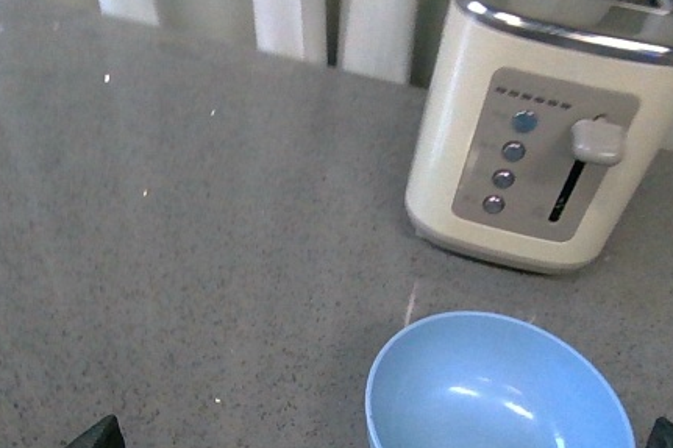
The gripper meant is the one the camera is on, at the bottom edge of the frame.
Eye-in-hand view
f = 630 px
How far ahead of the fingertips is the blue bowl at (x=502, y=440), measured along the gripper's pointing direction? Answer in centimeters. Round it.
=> approximately 19 cm
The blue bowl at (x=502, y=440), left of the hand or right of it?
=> right
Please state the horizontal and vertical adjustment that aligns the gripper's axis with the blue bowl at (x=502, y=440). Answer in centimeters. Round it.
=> right by 9 cm and down by 17 cm
